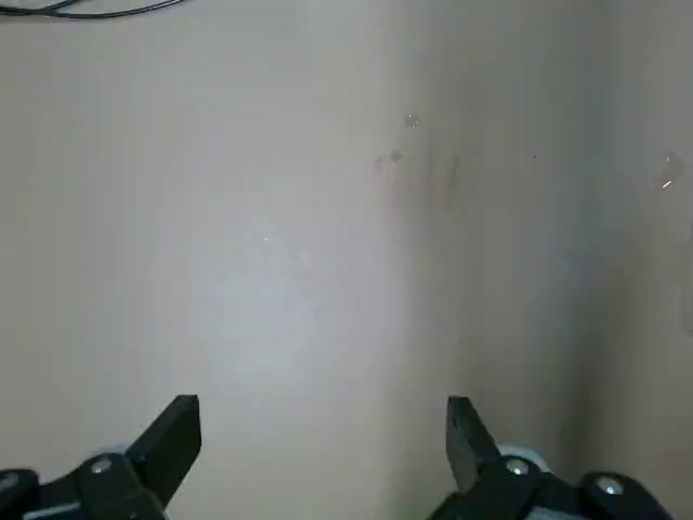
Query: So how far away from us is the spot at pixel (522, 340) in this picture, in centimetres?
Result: roughly 62.2 cm
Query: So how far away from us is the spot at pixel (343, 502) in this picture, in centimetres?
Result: roughly 66.9 cm
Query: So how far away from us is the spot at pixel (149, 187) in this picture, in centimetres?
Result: roughly 58.9 cm
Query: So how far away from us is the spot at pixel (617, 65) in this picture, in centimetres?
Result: roughly 55.6 cm
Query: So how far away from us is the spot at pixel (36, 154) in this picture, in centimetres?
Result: roughly 58.2 cm
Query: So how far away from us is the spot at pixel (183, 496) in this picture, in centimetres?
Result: roughly 67.2 cm
